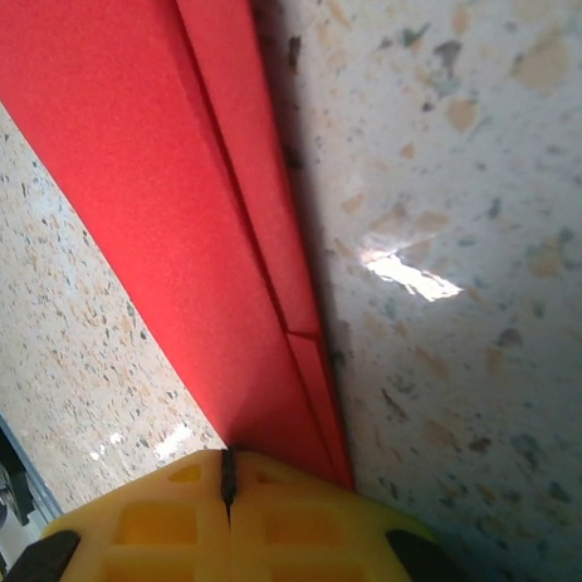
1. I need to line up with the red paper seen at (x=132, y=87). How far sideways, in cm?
left: 1.4 centimeters
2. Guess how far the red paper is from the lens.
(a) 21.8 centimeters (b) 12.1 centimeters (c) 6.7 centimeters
c
